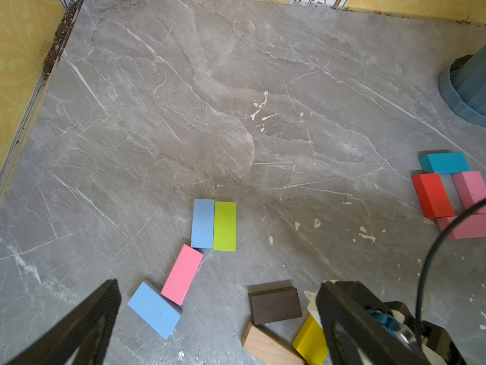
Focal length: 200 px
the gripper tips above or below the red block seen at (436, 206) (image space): Below.
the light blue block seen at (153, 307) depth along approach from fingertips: 8.8 centimetres.
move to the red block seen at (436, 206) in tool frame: Right 32.2 centimetres, down 8.1 centimetres, forward 18.2 centimetres.
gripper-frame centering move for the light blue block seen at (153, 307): Left 7.3 centimetres, down 15.1 centimetres.
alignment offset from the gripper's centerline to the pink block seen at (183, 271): Left 3.8 centimetres, down 12.6 centimetres.
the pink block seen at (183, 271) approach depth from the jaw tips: 11.4 centimetres.
